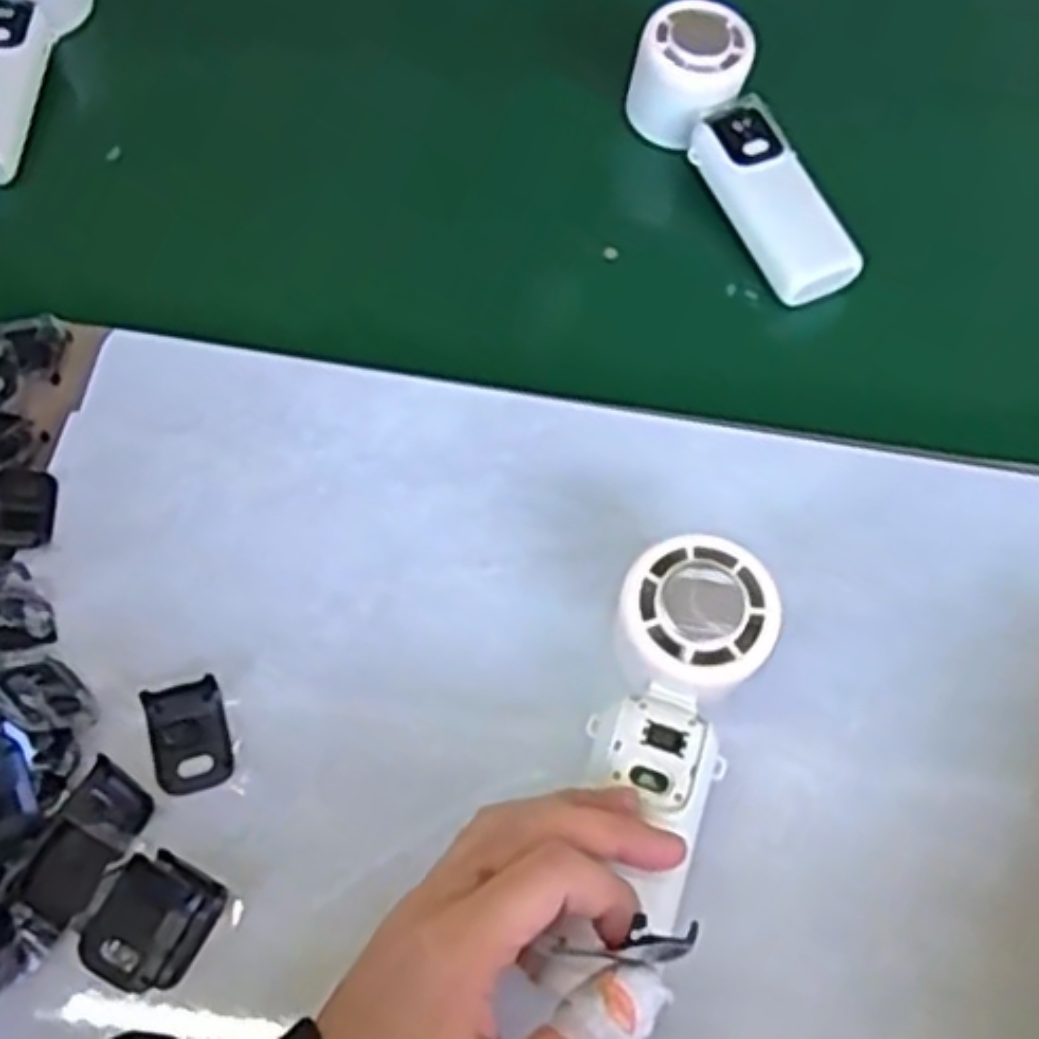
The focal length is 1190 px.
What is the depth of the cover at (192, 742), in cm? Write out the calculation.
Edge pixels: (178, 684), (201, 790)
Real size ≈ 4.2 cm
Apparent size = √((201 − 178)² + (790 − 684)²) = 108 px
Depth = focal length × real size / apparent size = 1190 × 4.2 / 108 = 46.3 cm
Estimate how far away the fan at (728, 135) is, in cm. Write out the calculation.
Edge pixels: (658, 7), (804, 306)
Real size ≈ 16.7 cm
Apparent size = √((804 − 658)² + (306 − 7)²) = 333 px
Depth = focal length × real size / apparent size = 1190 × 16.7 / 333 = 59.7 cm
